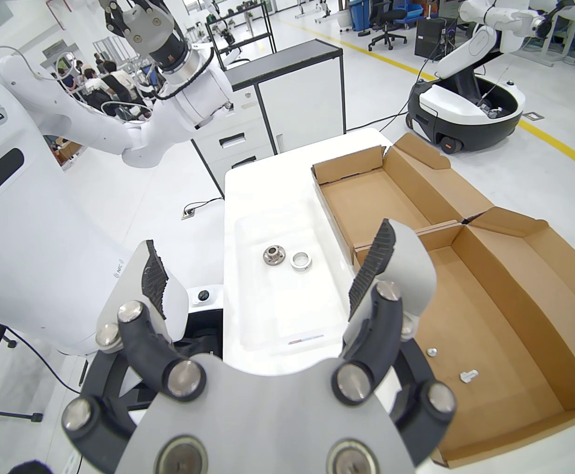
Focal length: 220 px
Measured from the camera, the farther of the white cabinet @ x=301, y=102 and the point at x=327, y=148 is the white cabinet @ x=301, y=102.
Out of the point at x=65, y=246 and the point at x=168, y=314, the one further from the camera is the point at x=168, y=314.
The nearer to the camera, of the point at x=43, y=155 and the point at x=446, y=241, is the point at x=43, y=155.
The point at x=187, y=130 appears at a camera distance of 44.1 centimeters.
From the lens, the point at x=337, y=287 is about 47.4 centimeters away.
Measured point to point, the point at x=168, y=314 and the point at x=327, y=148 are 71.1 centimeters apart.
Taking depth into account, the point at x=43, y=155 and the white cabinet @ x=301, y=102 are 92.3 centimeters apart.
